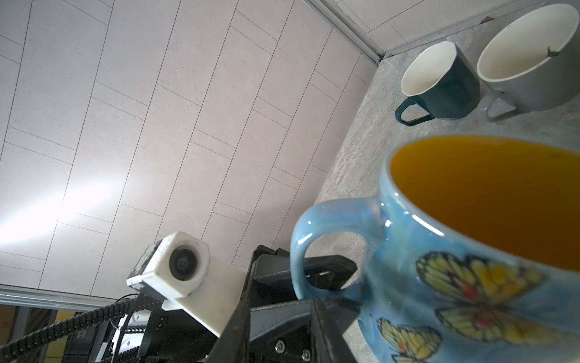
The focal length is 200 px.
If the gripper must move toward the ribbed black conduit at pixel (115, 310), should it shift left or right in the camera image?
left
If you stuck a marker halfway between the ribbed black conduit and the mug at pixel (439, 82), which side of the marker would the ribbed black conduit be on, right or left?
left
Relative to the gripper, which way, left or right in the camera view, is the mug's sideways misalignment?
right
